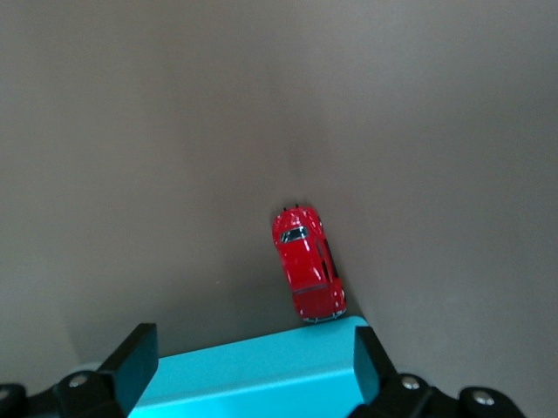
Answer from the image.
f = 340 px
Q: I'd like the distance from the camera to the toy at column 308, row 266.
A: about 257 mm
Q: I'd like the distance from the camera to the box wall at column 261, row 374.
A: about 250 mm
Q: I'd like the distance from the camera to pixel column 389, row 141.
A: about 263 mm
Q: I'd like the distance from the camera to pixel column 0, row 253.
A: about 323 mm
Q: I'd like the distance from the camera to pixel column 14, row 201.
A: about 313 mm
Q: I'd like the distance from the camera to pixel column 51, row 50.
A: about 286 mm
